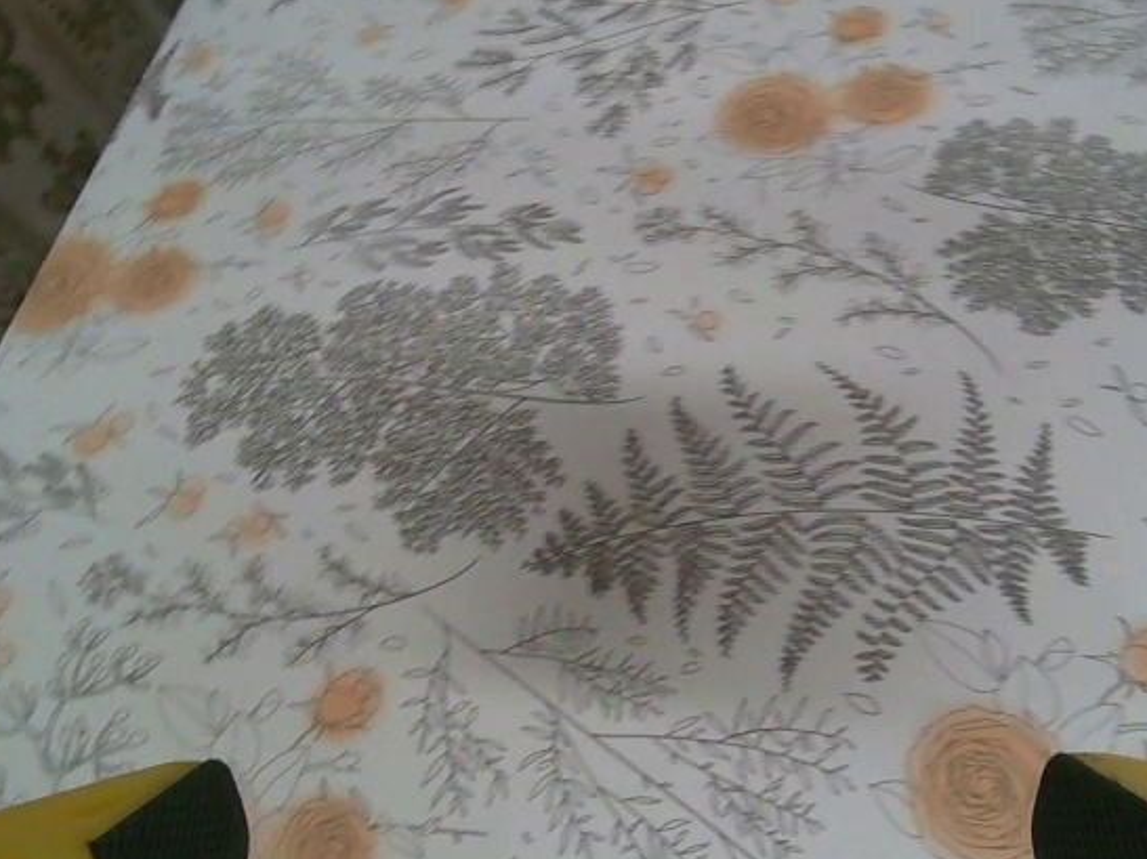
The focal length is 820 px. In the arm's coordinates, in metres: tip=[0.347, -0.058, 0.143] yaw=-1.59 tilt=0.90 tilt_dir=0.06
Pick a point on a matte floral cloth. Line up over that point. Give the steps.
Matte floral cloth: pixel (629, 442)
Going straight down, the gripper lands at: (683, 843)
Gap right in the picture ≈ -0.012 m
Gap up in the picture ≈ 0.117 m
Picture right, in the arm's axes = (cos(yaw), sin(yaw)) = (cos(-1.59), sin(-1.59)) = (-0.019, -1.000)
Picture up, in the arm's axes = (-sin(yaw), cos(yaw)) = (1.000, -0.019)
Move = gap right × picture right + gap up × picture up = -0.012 × (-0.019, -1.000) + 0.117 × (1.000, -0.019) = (0.117, 0.010) m
Target = tip + move = (0.347, -0.058) + (0.117, 0.010) = (0.464, -0.048) m
Length of the move = √(0.117² + 0.010²) = 0.117 m
Lined up already (within 0.02 m)? 0.117 ≥ 0.02, so no
